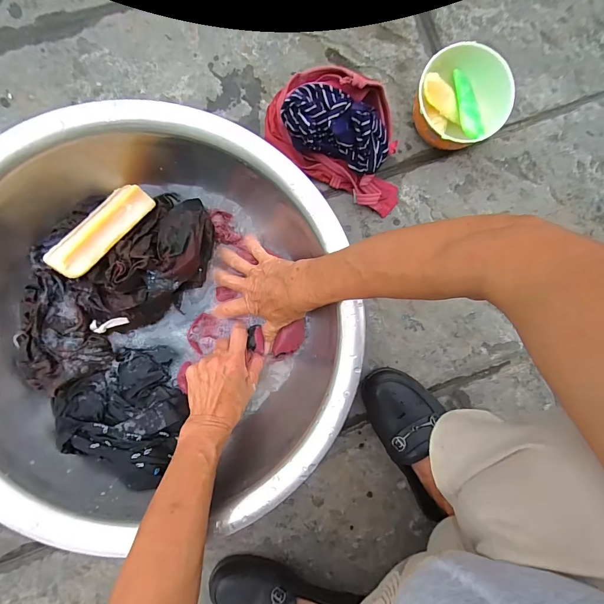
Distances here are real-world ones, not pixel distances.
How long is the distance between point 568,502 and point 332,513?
0.40 metres

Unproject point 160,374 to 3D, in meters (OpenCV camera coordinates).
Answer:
(-0.170, 0.087, 0.429)

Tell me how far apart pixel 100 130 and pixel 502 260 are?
0.36 metres

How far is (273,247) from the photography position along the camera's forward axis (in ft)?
1.47

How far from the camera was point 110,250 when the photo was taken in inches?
14.89

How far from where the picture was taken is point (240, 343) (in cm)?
41.6

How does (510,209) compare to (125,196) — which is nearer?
(125,196)

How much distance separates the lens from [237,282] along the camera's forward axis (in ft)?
1.41

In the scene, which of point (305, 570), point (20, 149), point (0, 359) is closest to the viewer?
point (20, 149)

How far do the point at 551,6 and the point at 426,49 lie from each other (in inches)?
7.72

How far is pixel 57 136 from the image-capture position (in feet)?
1.10

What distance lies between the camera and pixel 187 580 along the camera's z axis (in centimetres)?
28.4

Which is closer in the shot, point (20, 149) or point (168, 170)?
point (20, 149)

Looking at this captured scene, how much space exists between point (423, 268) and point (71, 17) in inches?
20.52

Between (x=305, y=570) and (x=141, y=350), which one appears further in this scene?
(x=305, y=570)

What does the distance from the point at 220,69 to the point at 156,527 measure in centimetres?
51.4

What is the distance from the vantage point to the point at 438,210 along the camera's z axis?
49.3 centimetres

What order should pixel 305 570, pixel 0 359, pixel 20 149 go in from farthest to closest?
pixel 305 570 > pixel 0 359 > pixel 20 149

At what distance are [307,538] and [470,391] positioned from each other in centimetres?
30.3

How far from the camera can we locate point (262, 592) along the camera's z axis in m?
0.44

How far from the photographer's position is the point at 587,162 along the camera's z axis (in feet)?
1.69

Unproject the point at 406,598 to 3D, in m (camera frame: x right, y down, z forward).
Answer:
(0.058, 0.165, 0.199)

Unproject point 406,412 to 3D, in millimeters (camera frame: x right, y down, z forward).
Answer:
(132, 139, 453)
